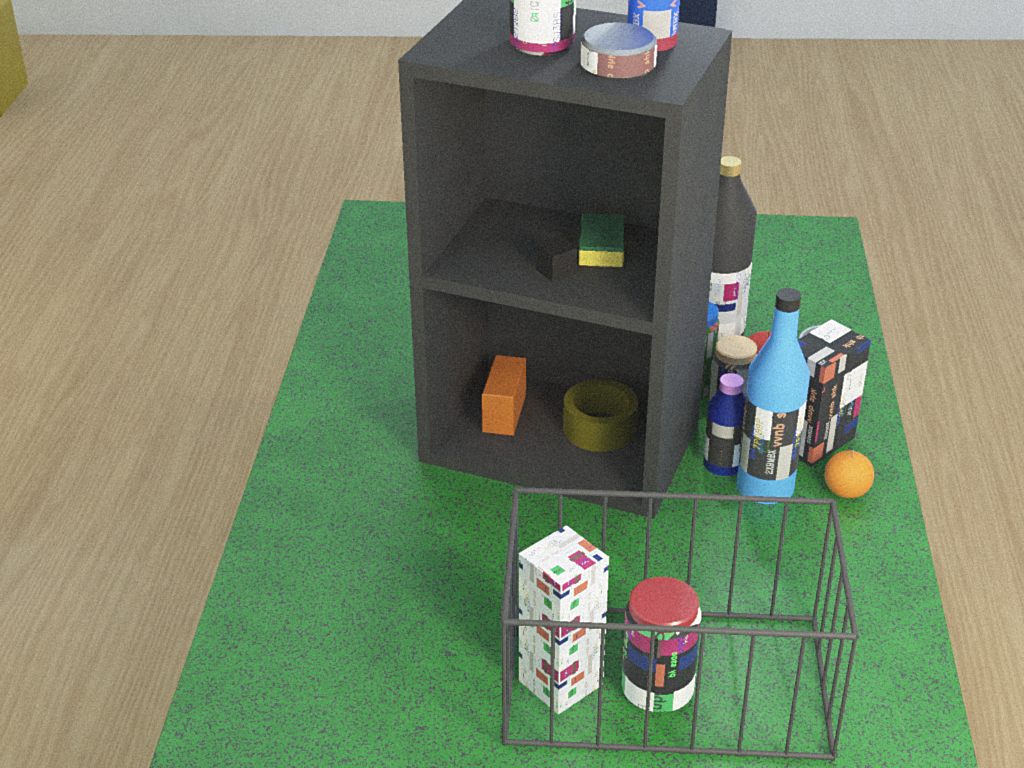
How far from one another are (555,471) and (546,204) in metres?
0.355

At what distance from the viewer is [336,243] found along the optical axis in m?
2.523

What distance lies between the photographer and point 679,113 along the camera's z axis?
1618 millimetres

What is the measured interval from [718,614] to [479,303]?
22.36 inches

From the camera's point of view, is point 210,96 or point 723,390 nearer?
point 723,390

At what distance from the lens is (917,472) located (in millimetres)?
3003

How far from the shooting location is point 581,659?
65.48 inches

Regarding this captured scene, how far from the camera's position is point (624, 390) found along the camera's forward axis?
207.0cm

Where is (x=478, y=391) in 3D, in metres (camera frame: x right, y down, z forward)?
(-0.048, 0.011, 2.151)

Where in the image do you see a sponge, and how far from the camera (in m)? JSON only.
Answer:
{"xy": [602, 240], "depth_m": 1.882}

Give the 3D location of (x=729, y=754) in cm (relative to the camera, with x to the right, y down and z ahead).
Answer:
(23.5, 40.1, 163.2)

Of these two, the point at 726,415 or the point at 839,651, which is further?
the point at 726,415

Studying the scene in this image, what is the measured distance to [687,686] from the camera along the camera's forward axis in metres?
1.672

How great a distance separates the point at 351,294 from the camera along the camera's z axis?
2394mm

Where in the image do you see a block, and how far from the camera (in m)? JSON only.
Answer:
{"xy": [504, 395], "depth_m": 2.031}

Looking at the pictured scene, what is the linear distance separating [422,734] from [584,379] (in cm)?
65.4

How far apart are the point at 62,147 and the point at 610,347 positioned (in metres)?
2.555

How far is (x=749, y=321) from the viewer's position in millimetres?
2327
